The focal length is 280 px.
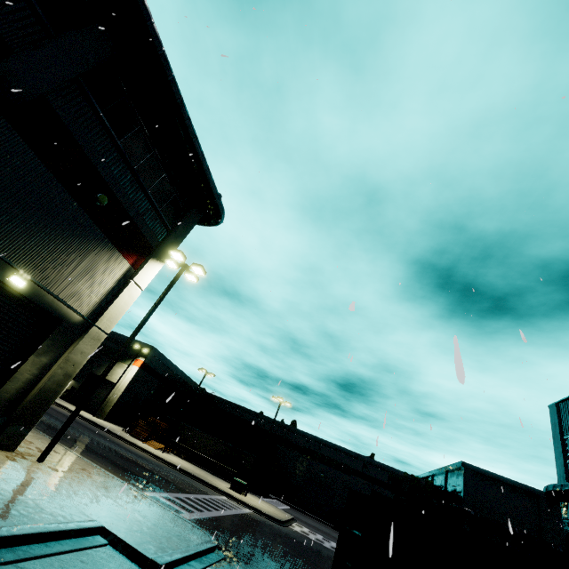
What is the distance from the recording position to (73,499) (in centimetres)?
868

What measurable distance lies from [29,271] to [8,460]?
6.19 m

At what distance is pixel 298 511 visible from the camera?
4334 centimetres

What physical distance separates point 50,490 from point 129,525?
2588 mm

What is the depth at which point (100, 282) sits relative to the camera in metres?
12.1

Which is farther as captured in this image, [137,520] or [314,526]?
[314,526]

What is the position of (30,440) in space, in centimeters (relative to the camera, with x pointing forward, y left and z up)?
(1270, 1133, -696)

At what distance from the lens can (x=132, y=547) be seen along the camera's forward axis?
7.50 m

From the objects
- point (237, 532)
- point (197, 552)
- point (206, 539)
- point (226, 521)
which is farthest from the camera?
point (226, 521)

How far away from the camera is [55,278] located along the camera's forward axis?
10.5 m

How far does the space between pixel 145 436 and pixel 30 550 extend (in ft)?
108

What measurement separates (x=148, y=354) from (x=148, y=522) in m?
36.0

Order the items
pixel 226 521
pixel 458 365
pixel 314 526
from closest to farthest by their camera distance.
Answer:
pixel 458 365 → pixel 226 521 → pixel 314 526

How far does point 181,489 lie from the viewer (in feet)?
63.1

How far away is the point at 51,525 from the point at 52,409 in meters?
28.0

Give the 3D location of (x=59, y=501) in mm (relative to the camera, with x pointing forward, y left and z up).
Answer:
(8047, 6375, -6148)

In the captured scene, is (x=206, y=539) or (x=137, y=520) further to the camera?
(x=206, y=539)

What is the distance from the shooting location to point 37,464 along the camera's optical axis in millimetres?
10164

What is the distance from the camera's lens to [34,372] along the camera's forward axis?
10500 mm

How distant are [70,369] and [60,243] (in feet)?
16.8

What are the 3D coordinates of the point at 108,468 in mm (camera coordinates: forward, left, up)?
(15531, 9586, -10071)

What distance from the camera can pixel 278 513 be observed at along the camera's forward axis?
28.0 metres

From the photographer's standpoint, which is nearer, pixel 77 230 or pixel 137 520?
pixel 137 520
